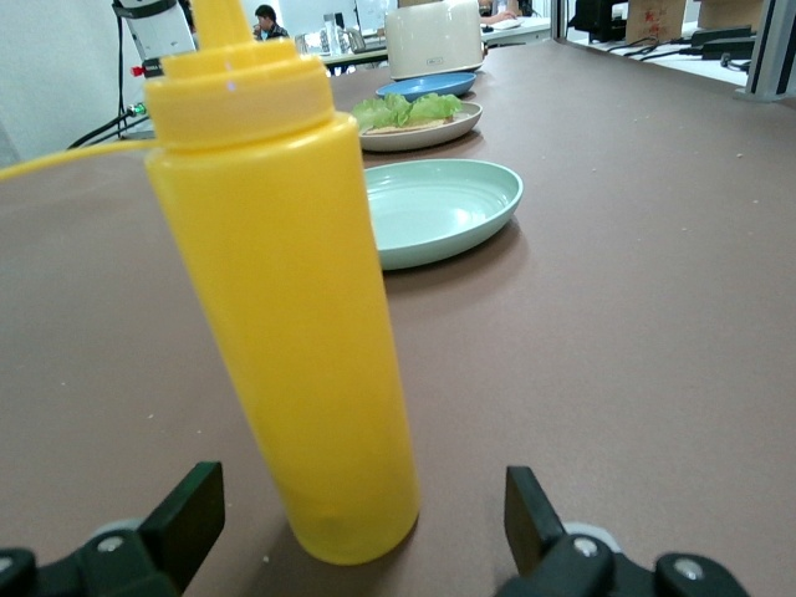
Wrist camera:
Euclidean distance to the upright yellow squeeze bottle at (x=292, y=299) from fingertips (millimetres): 89
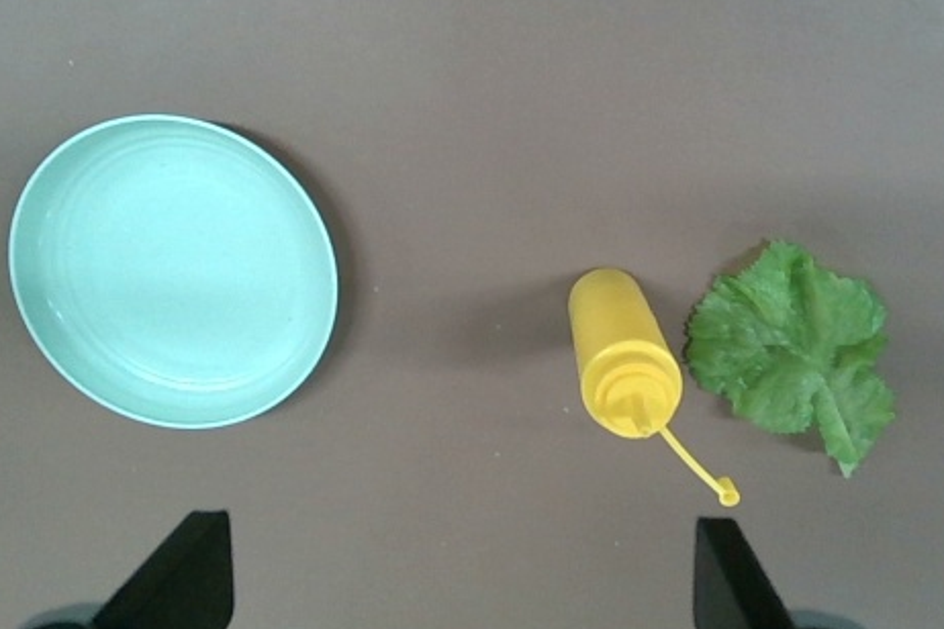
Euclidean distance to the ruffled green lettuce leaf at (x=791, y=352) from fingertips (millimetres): 384
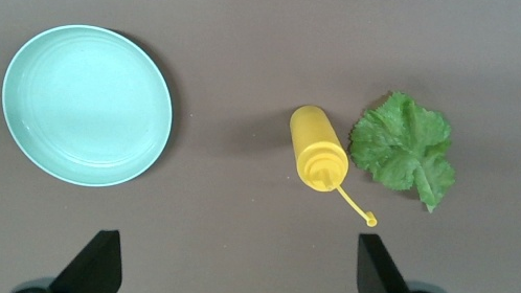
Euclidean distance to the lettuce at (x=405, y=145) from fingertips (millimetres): 387
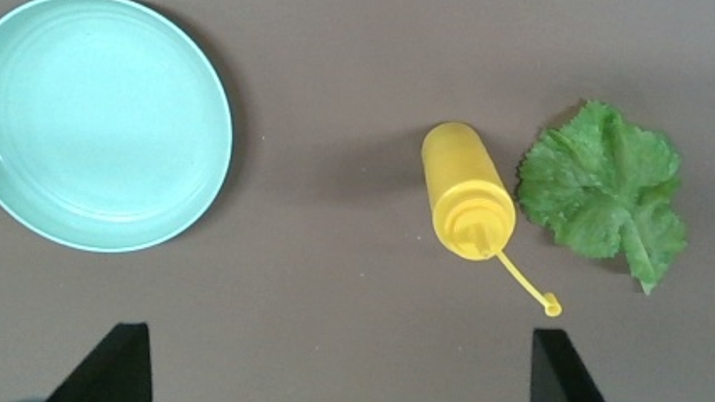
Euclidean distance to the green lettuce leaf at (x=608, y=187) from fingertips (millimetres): 387
